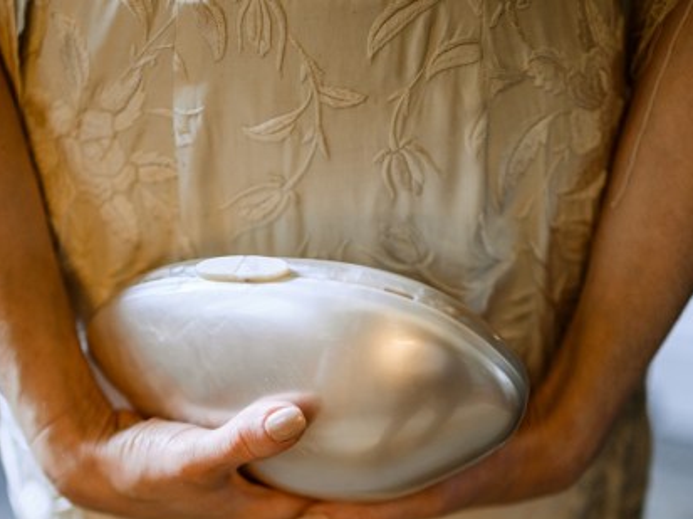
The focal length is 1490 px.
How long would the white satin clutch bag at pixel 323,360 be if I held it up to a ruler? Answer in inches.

8

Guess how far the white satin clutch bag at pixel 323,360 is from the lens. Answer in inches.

26

